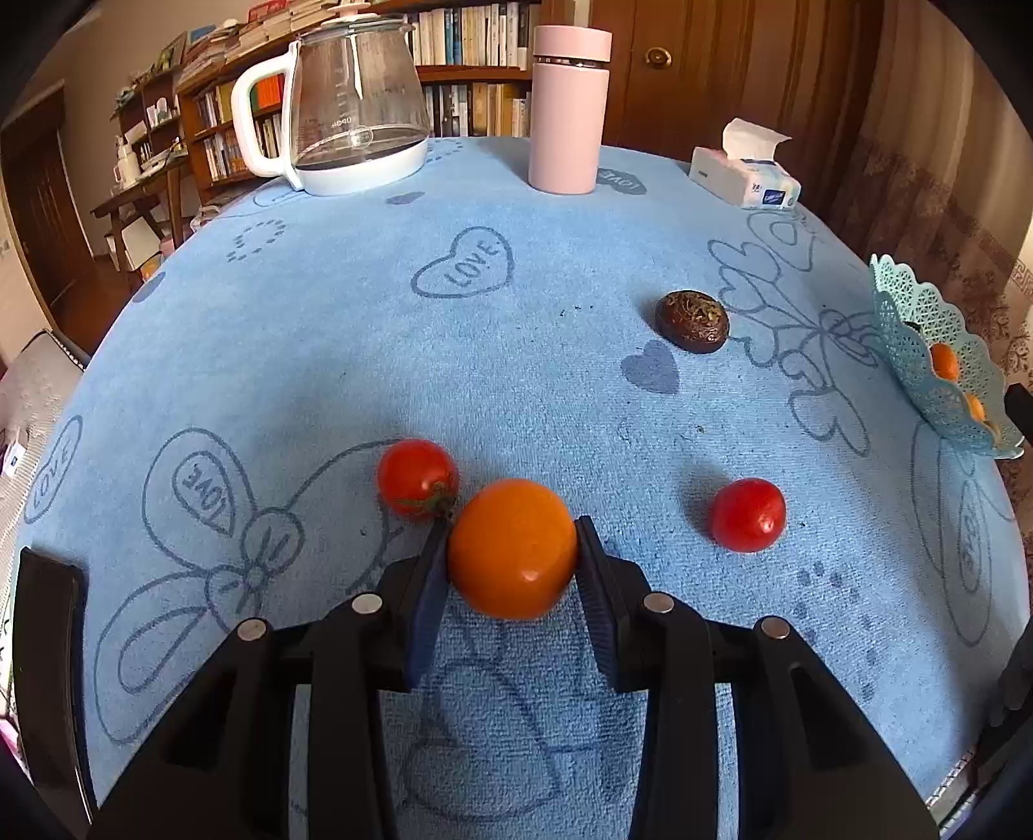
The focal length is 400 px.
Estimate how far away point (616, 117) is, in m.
0.860
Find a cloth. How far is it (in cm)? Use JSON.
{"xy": [478, 313], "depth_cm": 19.8}
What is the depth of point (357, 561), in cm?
12.0
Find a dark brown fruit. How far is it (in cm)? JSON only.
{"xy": [690, 319], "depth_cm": 18.0}
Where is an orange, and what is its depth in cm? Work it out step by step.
Position in the image: (514, 537)
Edge pixels: (455, 525), (572, 575)
Size in the image = sqrt((572 - 455)^2 + (575 - 525)^2) = 127 px
Real size: about 3.4 cm
Depth = focal length * real size / size in the image = 400 * 3.4 / 127 = 10.7 cm
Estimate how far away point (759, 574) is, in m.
0.120
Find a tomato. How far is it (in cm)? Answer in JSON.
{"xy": [747, 512], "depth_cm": 11.6}
